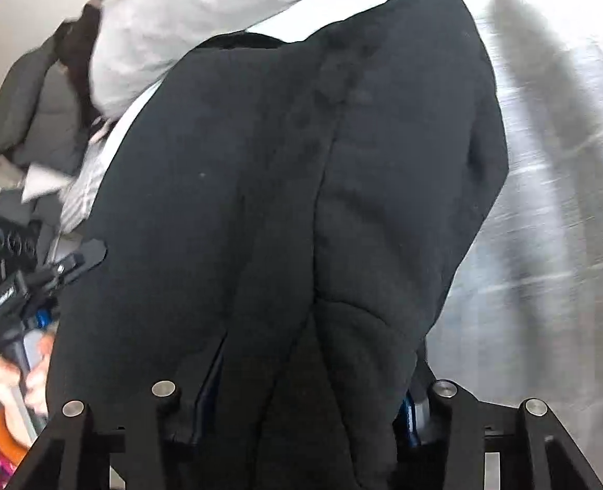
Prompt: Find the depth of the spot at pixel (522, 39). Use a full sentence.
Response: From the viewpoint of this photo, the spot at pixel (522, 39) is 0.191 meters away.

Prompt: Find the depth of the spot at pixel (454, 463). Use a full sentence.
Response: From the viewpoint of this photo, the spot at pixel (454, 463) is 0.048 meters away.

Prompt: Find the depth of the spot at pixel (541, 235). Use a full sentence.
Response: From the viewpoint of this photo, the spot at pixel (541, 235) is 0.159 meters away.

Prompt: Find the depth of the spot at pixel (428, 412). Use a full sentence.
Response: From the viewpoint of this photo, the spot at pixel (428, 412) is 0.070 meters away.

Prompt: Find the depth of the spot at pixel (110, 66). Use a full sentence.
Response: From the viewpoint of this photo, the spot at pixel (110, 66) is 0.581 meters away.

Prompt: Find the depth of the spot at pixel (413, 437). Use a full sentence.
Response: From the viewpoint of this photo, the spot at pixel (413, 437) is 0.066 meters away.

